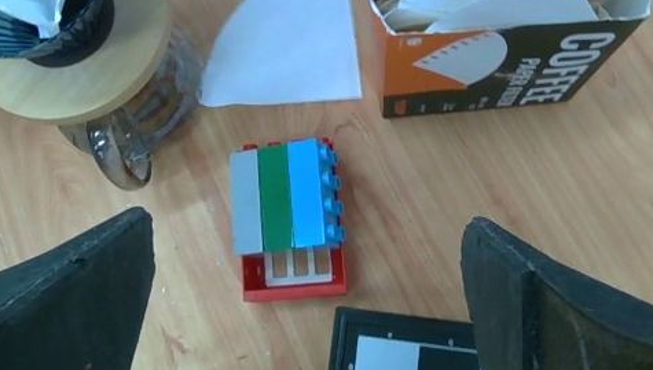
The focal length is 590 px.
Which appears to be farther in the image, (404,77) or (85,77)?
(404,77)

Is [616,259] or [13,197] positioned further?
[13,197]

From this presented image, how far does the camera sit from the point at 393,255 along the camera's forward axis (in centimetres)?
40.0

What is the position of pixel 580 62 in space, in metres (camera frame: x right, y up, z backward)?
(0.148, 0.071, -0.337)

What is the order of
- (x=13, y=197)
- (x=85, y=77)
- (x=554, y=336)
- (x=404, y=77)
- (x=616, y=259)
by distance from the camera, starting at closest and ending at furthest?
(x=554, y=336), (x=85, y=77), (x=404, y=77), (x=616, y=259), (x=13, y=197)

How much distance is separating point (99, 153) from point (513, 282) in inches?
11.45

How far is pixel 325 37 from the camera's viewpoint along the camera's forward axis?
433 mm

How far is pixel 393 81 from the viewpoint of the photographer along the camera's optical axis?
356mm

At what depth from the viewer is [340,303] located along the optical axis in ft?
1.30

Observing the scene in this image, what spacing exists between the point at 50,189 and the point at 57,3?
0.22m

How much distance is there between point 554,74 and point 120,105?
25.4 centimetres

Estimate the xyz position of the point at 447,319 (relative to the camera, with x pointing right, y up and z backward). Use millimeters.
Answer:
(72, -79, -354)

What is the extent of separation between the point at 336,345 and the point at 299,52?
20.9 cm

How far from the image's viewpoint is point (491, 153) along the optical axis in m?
0.41

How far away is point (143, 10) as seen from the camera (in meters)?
0.33

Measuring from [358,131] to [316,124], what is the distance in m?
0.03

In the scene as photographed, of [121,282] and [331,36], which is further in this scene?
[331,36]

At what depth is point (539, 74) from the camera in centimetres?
35.0

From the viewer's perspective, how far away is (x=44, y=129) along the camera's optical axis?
43.3cm

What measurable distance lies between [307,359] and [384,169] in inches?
5.37

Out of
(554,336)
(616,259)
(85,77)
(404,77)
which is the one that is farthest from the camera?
(616,259)

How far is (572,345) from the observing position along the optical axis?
0.08 meters

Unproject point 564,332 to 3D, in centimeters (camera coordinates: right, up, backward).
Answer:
(3.3, -2.0, -8.2)
